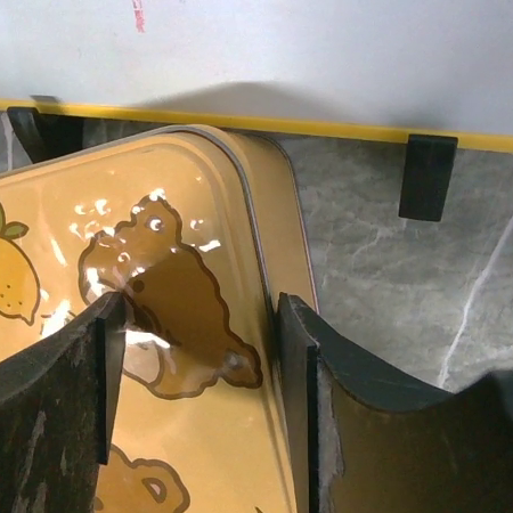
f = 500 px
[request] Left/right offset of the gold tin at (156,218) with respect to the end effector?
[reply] Left 1.3 centimetres
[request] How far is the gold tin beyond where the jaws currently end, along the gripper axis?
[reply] 1.3 centimetres
